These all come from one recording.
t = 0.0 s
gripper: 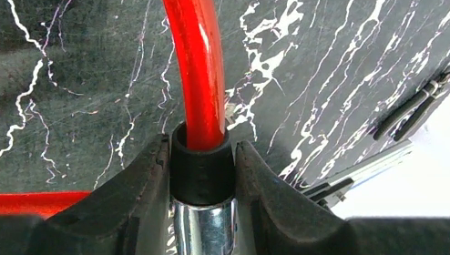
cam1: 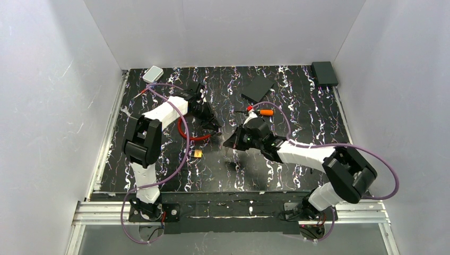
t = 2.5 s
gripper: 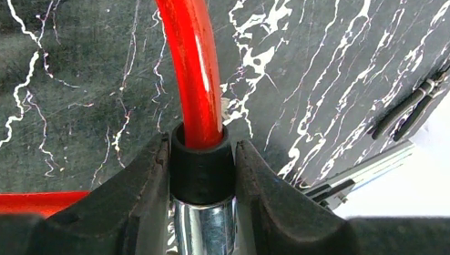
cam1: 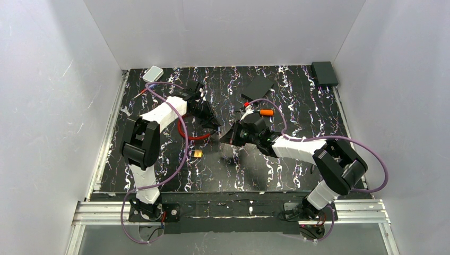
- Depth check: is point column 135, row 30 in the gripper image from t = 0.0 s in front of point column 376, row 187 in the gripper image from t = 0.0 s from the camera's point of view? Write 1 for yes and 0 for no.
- 1
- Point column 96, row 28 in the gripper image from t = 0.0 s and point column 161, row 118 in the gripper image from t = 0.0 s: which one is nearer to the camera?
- Point column 96, row 28 in the gripper image from t = 0.0 s
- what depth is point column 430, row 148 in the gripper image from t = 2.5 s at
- 729 millimetres
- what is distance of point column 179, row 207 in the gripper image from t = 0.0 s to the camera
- 139 millimetres
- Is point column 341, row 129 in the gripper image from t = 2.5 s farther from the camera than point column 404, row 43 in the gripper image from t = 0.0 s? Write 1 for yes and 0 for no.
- 1
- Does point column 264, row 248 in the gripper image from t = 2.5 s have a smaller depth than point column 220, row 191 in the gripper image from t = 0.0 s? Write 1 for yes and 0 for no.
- 1
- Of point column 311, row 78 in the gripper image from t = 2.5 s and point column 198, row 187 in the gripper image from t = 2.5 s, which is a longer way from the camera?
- Point column 311, row 78 in the gripper image from t = 2.5 s
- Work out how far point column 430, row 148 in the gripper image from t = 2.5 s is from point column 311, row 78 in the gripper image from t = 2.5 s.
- 512 millimetres
